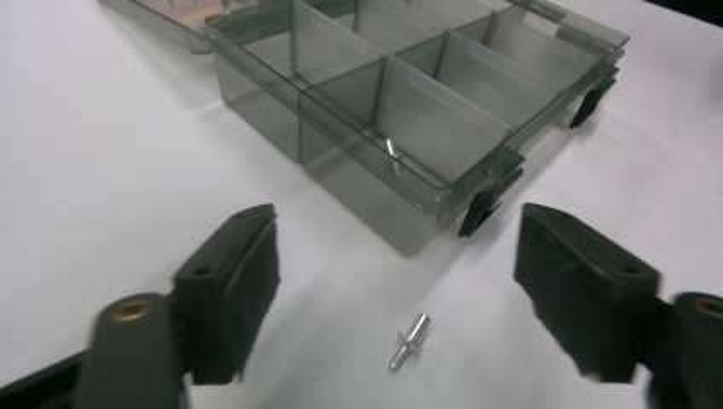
Find a small silver rivet and give the pixel. If it isn't there, say "unknown". Answer: column 410, row 338
Please determine how far apart the surface at column 195, row 75 and the black latch seen at column 480, row 210 are. Measure in centimeters. If it isn't there, say "unknown". Answer: 16.1 centimetres.
